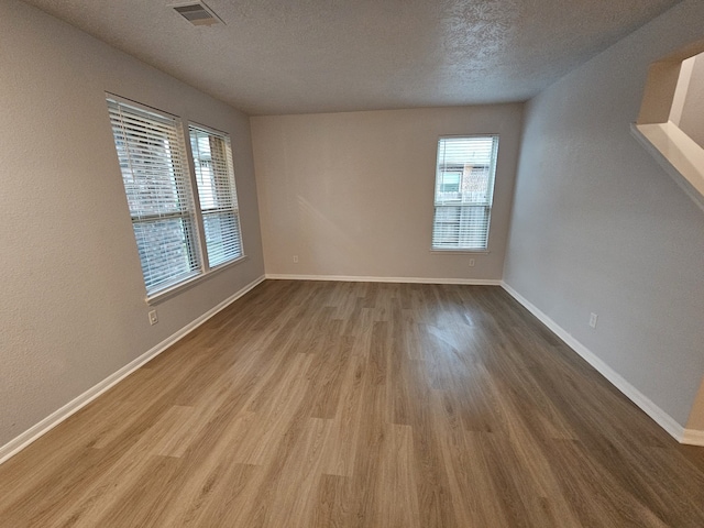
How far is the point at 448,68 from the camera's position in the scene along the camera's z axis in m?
2.54

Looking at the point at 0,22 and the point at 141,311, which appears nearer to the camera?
the point at 0,22

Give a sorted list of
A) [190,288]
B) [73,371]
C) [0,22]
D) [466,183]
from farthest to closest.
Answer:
[466,183] → [190,288] → [73,371] → [0,22]

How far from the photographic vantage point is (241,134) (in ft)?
12.9

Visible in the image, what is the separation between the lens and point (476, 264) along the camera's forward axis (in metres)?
4.29

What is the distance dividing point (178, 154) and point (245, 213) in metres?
1.38

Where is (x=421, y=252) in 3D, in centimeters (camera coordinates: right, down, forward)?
(111, -18, 436)

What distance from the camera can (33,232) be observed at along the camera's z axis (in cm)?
164

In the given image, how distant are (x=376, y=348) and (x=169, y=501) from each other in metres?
1.72

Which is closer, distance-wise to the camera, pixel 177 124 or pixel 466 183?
pixel 177 124

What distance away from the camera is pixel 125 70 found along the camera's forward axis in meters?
2.19

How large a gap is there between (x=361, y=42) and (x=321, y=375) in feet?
8.50

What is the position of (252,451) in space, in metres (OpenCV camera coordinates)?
(-0.56, 1.06, 1.55)

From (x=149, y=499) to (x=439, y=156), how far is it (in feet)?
14.4

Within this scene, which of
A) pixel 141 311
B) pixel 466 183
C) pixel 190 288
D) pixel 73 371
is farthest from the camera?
pixel 466 183

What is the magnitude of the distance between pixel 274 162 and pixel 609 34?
3.84 metres

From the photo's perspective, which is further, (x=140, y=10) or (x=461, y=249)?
(x=461, y=249)

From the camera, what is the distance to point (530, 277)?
3.40m

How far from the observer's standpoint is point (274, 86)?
2934 mm

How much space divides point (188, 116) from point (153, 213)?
114cm

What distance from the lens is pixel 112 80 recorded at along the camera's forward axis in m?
2.09

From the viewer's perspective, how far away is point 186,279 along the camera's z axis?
2879 millimetres

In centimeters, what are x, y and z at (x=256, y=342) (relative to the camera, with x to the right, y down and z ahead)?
(-94, 78, 272)
